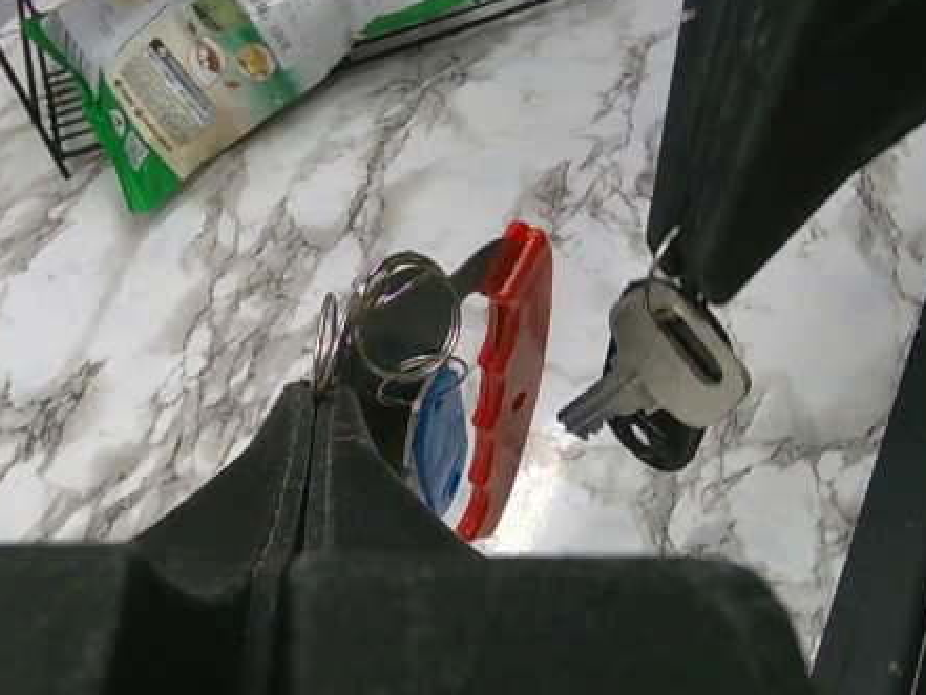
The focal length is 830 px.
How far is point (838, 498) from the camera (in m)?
0.369
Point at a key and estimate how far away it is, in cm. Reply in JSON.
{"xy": [675, 366], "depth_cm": 13.2}
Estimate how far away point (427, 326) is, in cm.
16.1
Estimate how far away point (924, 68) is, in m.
0.116
